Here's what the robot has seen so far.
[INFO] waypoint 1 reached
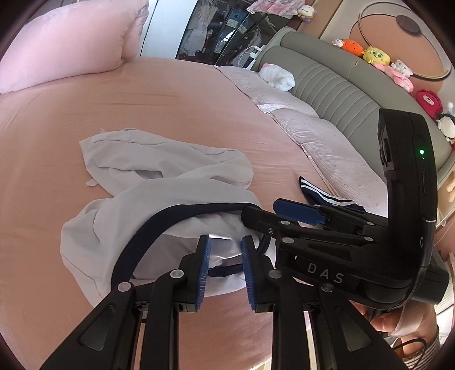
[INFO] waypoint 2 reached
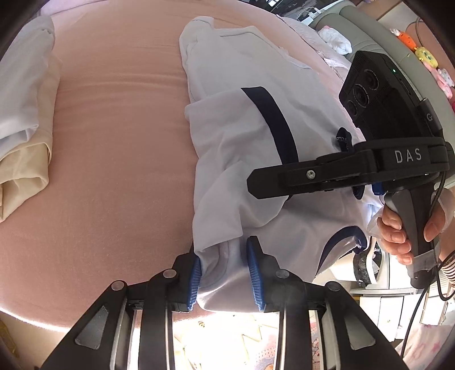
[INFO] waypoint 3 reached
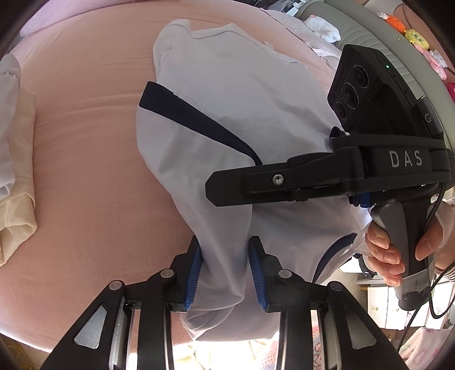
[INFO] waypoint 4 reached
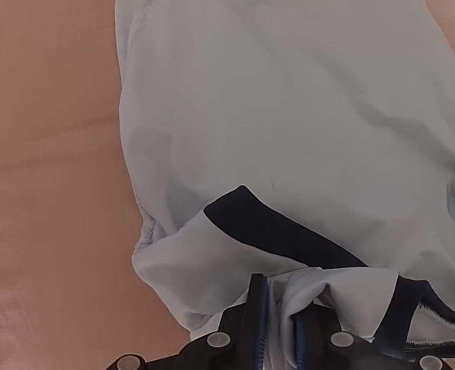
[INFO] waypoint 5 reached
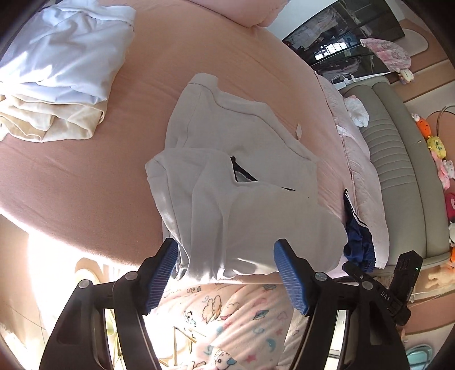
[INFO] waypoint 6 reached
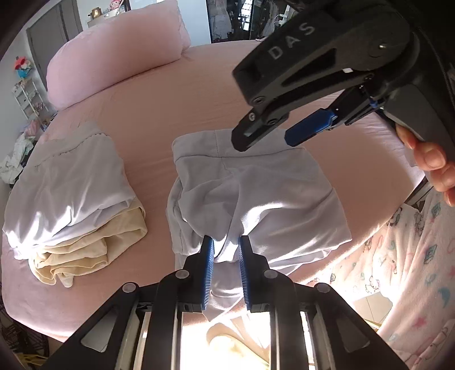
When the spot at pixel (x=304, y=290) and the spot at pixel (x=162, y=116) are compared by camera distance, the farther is the spot at pixel (x=162, y=116).
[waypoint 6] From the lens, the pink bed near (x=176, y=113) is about 33.9 centimetres away.
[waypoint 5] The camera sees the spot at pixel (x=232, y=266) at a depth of 16.6 centimetres.
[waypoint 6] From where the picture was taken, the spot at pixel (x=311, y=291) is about 6.7 centimetres away.
